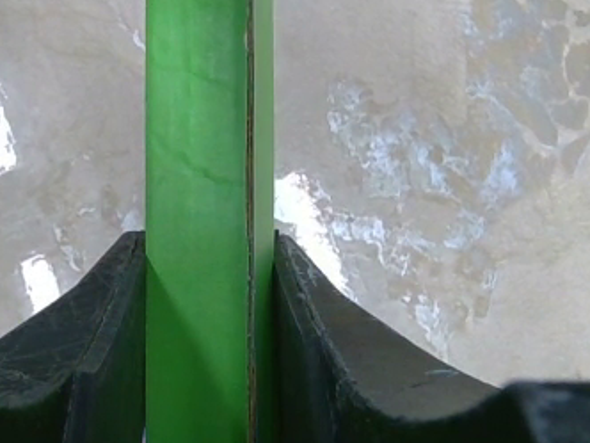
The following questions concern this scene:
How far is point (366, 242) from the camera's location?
0.322 m

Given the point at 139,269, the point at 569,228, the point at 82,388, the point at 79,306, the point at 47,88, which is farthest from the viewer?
the point at 569,228

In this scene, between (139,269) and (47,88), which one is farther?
(47,88)

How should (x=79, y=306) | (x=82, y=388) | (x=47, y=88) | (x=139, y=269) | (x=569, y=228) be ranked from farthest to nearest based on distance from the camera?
(x=569, y=228), (x=47, y=88), (x=139, y=269), (x=79, y=306), (x=82, y=388)

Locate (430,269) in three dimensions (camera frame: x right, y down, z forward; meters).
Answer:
(0.060, 0.021, 0.326)

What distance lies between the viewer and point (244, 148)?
12.6 centimetres

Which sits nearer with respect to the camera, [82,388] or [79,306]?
[82,388]

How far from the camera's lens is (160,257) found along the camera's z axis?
0.127m

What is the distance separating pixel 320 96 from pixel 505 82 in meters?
0.087

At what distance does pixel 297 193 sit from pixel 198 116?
7.55 inches

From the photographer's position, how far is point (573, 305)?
33.5 cm

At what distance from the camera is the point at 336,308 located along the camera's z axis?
10.3 centimetres

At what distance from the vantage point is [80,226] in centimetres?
30.4

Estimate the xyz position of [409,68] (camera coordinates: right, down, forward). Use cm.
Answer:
(5.3, -7.1, 32.7)

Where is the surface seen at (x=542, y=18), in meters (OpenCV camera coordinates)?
(0.117, -0.096, 0.338)

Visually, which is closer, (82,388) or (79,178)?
(82,388)

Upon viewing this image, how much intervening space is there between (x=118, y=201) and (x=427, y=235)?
14.0 cm

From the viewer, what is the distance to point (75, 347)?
3.31 inches

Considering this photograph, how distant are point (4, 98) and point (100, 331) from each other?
24.5cm

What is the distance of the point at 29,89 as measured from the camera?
30.2 centimetres

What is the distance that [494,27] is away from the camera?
1.096ft

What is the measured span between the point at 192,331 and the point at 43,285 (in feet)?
0.651
